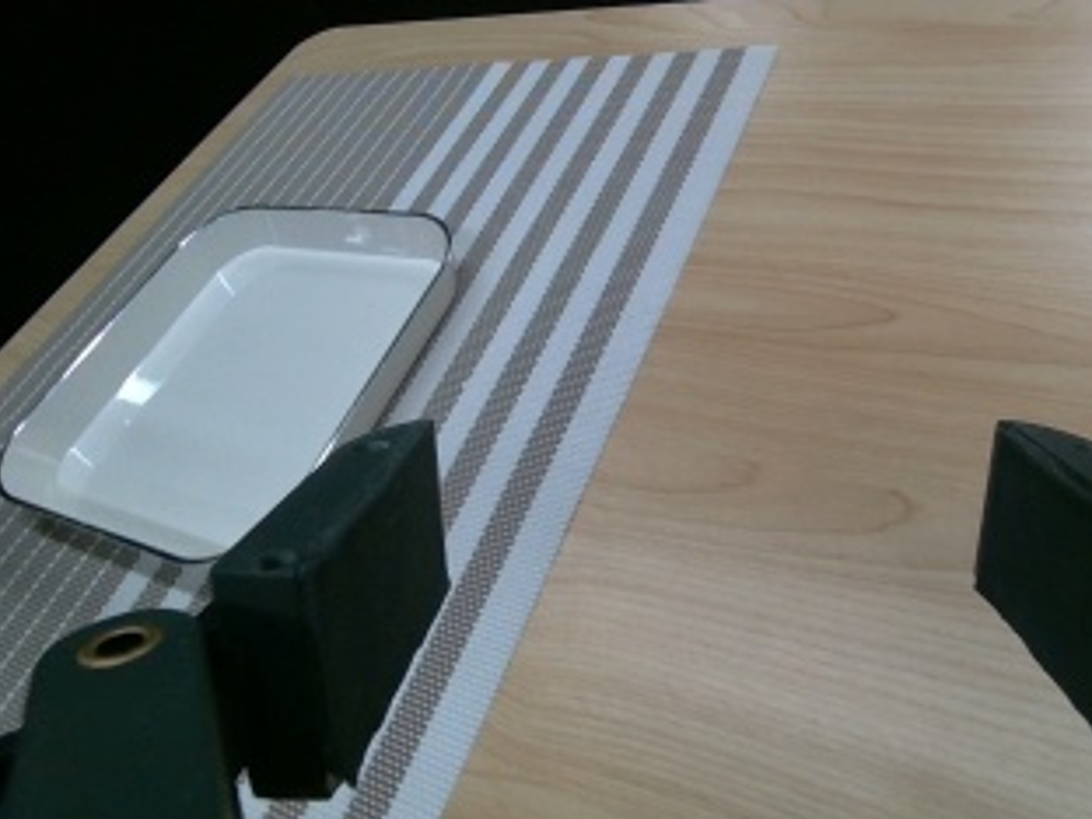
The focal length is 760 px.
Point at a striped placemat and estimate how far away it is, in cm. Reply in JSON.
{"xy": [561, 152], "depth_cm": 32.6}
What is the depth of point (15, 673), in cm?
24.3
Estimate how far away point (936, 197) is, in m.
0.253
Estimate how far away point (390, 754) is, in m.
0.194
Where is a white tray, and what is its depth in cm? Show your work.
Position in the image: (239, 372)
Endpoints: (99, 528), (387, 214)
Apparent size = √((387 − 99)² + (528 − 214)²) = 426 px
Actual size ≈ 15.7 cm
Distance from the camera = focal length × actual size / apparent size = 760 × 15.7 / 426 = 28.0 cm
